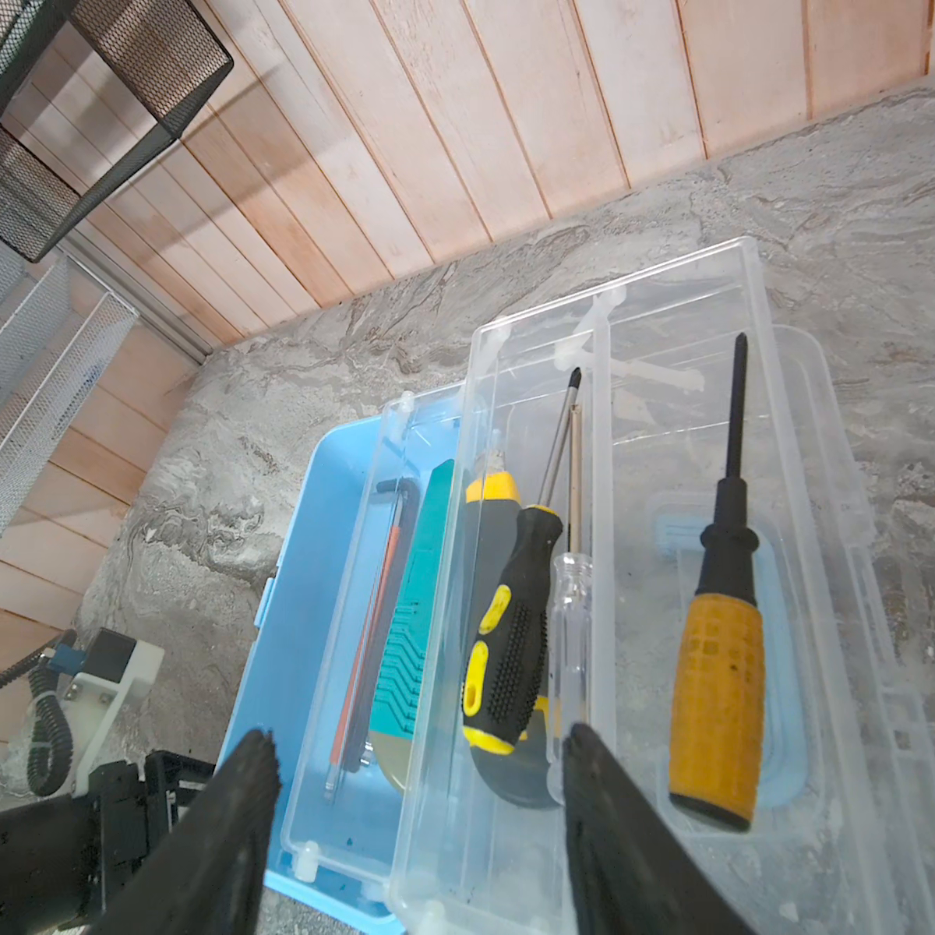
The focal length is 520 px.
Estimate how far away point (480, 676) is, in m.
0.178
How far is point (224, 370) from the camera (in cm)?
79.6
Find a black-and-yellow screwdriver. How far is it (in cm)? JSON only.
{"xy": [722, 667], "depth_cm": 14.3}
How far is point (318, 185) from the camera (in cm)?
59.7
